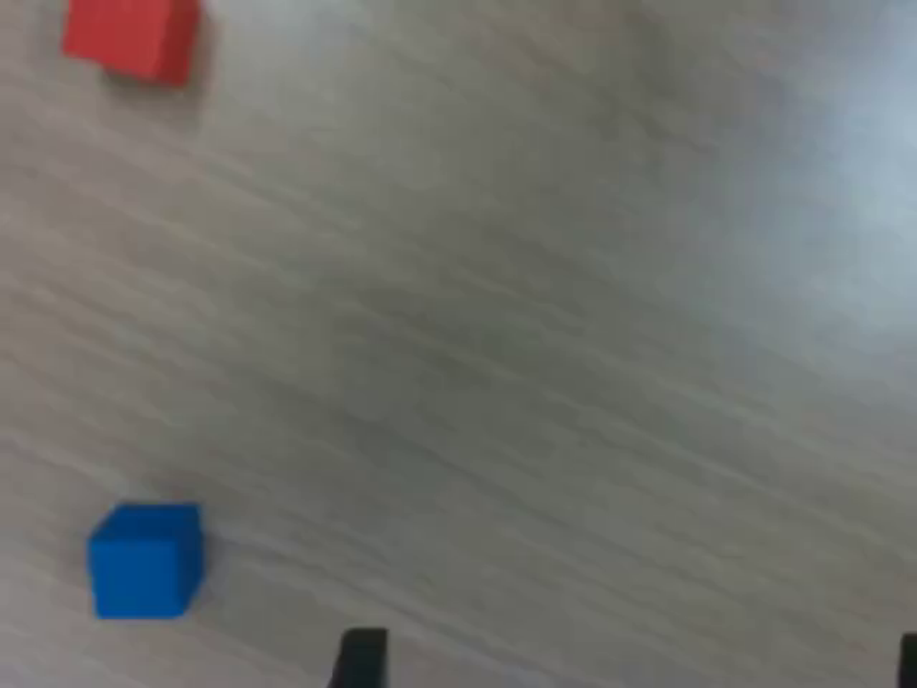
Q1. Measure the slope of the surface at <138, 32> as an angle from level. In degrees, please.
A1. 1

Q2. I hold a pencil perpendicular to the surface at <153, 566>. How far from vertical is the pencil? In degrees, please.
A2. 1

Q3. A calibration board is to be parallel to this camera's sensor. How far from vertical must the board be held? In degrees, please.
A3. 78

